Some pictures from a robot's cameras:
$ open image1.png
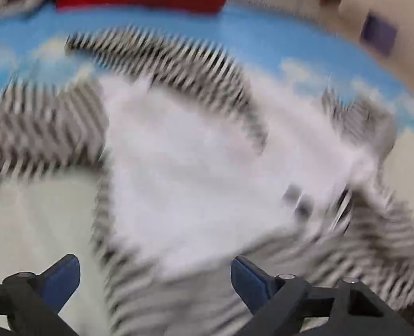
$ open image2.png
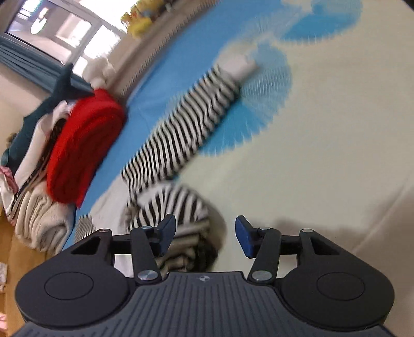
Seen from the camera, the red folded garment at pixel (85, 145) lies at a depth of 72.1 centimetres.
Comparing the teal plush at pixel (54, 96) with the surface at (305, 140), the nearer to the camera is the surface at (305, 140).
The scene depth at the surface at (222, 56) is 41.4 centimetres.
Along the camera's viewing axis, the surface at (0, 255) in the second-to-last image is 22.4 centimetres out.
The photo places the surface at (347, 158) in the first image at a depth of 43.5 centimetres.
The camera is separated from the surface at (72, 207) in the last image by 85.1 centimetres.
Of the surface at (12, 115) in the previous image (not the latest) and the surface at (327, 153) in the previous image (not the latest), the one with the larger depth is the surface at (327, 153) in the previous image (not the latest).
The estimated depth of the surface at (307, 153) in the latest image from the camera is 20.0 centimetres.
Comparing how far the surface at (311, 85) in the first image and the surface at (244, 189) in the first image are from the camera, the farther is the surface at (311, 85) in the first image.
